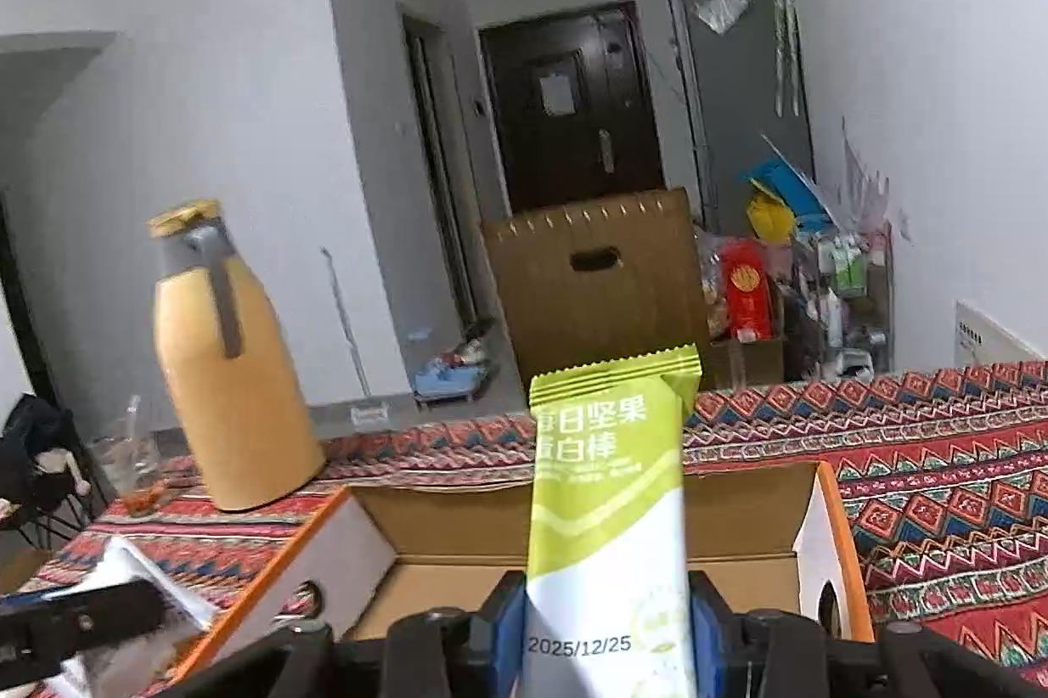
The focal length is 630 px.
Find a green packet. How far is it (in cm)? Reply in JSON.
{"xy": [605, 684], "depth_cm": 10.8}
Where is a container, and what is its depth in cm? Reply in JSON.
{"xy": [228, 370], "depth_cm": 51.9}
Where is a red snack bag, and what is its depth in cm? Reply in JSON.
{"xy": [742, 259], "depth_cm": 185.1}
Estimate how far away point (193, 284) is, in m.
0.490
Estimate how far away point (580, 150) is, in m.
4.392
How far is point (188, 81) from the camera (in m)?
2.197
